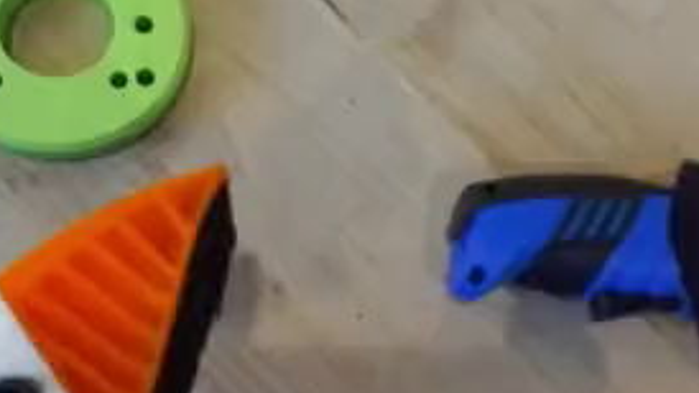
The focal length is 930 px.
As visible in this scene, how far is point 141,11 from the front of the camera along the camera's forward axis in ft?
1.09

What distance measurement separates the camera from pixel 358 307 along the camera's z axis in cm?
35.1

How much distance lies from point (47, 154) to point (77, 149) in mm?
14

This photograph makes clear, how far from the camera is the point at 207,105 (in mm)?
352

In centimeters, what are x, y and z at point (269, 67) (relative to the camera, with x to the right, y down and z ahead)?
(-3.0, -4.9, 35.8)

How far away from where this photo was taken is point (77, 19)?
1.132 ft

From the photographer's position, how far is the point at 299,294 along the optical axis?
34.8cm

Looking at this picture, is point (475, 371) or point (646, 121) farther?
point (646, 121)

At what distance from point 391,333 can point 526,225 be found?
0.07m

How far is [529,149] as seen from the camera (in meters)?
0.37

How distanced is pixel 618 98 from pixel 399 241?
0.374 feet

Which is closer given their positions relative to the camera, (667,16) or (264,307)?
(264,307)

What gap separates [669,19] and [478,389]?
180mm

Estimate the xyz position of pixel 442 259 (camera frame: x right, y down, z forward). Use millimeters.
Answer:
(36, 24, 360)

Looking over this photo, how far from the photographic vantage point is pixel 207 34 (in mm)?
356

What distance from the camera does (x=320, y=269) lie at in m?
0.35

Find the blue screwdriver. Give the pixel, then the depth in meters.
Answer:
(626, 243), 0.336 meters

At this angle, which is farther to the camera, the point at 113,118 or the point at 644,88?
the point at 644,88
